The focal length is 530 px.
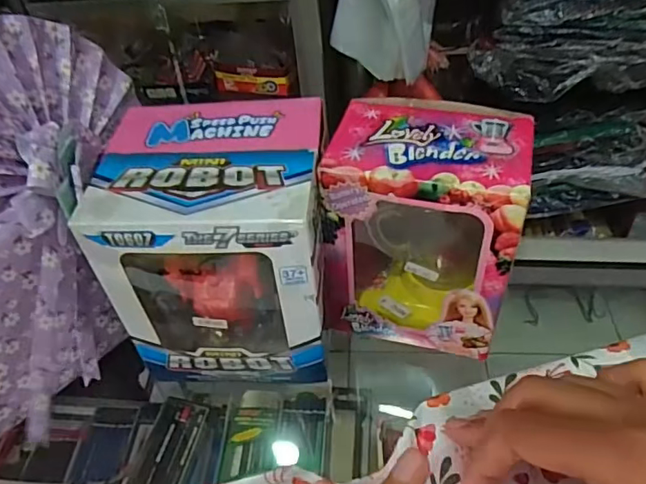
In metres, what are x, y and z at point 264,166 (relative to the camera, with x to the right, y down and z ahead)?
(-0.031, -0.041, 0.285)

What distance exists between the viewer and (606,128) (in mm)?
1073

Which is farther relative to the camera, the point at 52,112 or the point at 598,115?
the point at 598,115

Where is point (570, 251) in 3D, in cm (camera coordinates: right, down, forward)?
(19.8, 0.7, 42.6)

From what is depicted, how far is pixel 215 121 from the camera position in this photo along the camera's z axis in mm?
330

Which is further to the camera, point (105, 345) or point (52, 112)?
point (105, 345)

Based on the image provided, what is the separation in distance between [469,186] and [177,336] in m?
0.198

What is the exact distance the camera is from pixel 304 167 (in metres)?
0.283

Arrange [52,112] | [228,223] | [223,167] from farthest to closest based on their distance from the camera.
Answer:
[52,112]
[223,167]
[228,223]

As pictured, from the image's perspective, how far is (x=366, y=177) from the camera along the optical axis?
279 millimetres

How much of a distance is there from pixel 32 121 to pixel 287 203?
16.0 centimetres

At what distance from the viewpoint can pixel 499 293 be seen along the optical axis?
30.7cm

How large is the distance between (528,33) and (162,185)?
84.5 centimetres

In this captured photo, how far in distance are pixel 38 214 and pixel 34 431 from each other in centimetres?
11.3

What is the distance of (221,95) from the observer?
1083mm

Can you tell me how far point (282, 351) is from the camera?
1.075 feet

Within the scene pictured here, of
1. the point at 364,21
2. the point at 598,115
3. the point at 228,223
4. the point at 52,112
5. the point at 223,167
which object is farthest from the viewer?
the point at 598,115

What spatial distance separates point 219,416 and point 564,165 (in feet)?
2.963

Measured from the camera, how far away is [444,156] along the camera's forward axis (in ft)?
0.927

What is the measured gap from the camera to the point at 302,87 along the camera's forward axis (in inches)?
37.18

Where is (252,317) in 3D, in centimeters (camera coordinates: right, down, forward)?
(-4.5, 4.8, 33.6)

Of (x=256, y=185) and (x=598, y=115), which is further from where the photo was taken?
(x=598, y=115)

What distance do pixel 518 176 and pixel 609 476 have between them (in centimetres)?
14.7
